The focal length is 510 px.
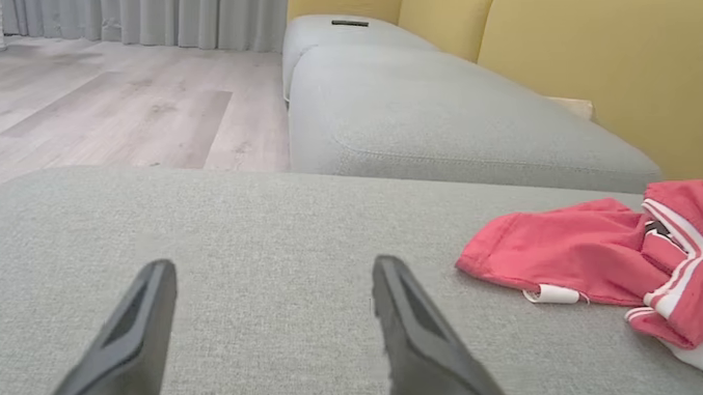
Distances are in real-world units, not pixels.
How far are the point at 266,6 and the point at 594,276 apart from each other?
3.821 meters

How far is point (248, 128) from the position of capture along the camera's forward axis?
2017 mm

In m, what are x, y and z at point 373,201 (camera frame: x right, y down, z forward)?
(0.019, 0.004, 0.484)

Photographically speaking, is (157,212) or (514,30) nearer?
(157,212)

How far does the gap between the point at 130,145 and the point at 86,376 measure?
174.5cm

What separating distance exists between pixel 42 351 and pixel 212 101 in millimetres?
2201

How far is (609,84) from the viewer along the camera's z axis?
3.699 feet

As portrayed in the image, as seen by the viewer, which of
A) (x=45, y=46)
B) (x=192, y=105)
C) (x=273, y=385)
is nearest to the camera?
(x=273, y=385)

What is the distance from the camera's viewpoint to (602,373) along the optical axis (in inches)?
11.92

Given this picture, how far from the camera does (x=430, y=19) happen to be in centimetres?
235.7

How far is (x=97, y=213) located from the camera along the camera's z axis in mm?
402

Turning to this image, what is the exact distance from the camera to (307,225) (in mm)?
417

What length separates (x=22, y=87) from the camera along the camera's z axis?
221.3cm

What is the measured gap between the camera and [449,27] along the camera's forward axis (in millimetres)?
2112

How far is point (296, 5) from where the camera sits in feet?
9.798

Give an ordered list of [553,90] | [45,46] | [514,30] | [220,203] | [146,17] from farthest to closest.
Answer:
[146,17]
[45,46]
[514,30]
[553,90]
[220,203]

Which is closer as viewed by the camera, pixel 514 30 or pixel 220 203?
pixel 220 203

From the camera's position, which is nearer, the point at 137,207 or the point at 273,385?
the point at 273,385

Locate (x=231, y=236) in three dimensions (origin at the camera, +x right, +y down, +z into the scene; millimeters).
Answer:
(-94, 31, 386)

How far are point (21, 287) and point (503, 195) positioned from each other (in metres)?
0.446

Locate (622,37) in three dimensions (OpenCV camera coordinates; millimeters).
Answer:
(532, -316, 1107)

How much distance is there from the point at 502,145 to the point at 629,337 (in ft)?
1.771

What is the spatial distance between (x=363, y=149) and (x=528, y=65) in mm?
872
